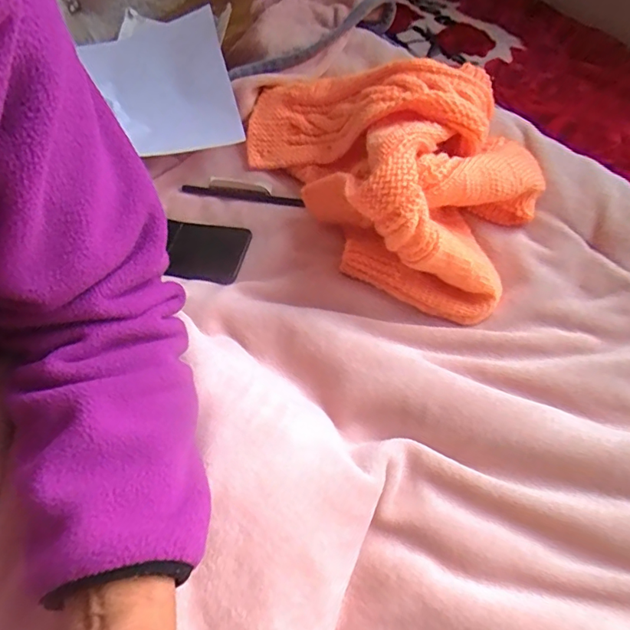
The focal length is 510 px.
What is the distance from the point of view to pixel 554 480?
0.392 meters

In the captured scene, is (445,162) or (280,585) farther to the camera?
(445,162)

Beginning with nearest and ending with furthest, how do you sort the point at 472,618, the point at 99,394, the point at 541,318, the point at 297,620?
1. the point at 99,394
2. the point at 297,620
3. the point at 472,618
4. the point at 541,318

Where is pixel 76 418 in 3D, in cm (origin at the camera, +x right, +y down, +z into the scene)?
(-12.6, 5.4, 26.8)

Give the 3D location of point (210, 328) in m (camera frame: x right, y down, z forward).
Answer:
(-0.090, 0.012, 0.436)

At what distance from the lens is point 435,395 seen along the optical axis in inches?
15.88

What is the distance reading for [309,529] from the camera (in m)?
0.318

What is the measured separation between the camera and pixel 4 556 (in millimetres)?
315

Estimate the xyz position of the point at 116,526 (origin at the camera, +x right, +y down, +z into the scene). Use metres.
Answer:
(-0.093, 0.099, 0.237)

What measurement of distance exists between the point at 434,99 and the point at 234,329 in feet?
0.869

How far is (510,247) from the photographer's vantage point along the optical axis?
1.684ft

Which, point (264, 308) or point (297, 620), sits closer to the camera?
point (297, 620)

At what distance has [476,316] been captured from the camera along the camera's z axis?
1.582 feet

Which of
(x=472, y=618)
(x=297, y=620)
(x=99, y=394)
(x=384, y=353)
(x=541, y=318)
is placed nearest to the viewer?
(x=99, y=394)

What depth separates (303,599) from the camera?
0.309 m

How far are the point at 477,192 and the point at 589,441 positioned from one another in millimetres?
232

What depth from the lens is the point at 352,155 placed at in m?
0.502

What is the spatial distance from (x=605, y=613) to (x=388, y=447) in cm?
18.3

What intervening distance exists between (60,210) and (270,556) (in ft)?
0.742

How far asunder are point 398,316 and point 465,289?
6.7 cm

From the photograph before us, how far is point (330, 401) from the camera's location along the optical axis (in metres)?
0.414

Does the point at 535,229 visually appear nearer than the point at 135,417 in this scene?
No

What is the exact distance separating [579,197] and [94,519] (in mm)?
518
